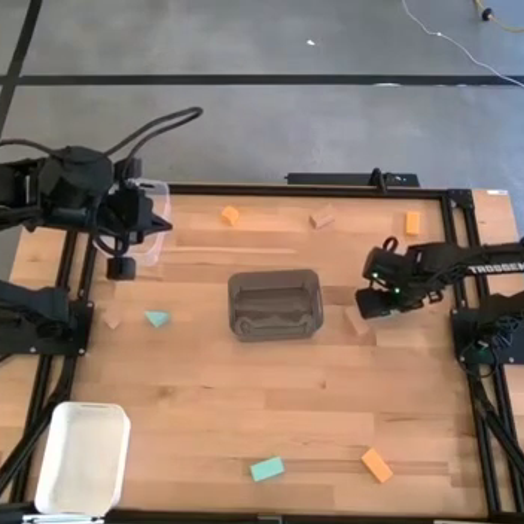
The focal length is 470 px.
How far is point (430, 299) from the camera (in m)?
0.99
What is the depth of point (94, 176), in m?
0.57
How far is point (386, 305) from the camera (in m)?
0.99
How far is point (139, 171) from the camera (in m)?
0.69
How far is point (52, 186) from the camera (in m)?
0.58
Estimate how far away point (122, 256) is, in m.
0.68
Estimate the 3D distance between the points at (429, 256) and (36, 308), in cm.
72.2
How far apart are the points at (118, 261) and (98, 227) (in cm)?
5.8
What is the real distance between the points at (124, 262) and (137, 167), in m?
0.14
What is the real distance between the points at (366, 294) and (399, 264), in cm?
12.4
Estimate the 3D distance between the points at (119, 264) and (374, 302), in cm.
53.1
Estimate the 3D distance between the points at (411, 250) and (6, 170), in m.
0.68
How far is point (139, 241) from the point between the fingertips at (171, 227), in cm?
7.9
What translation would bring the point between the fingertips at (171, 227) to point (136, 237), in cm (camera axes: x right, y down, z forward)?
-3.9, 2.1, -6.8
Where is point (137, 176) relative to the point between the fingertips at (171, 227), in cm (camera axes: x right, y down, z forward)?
-3.5, -6.7, -7.5
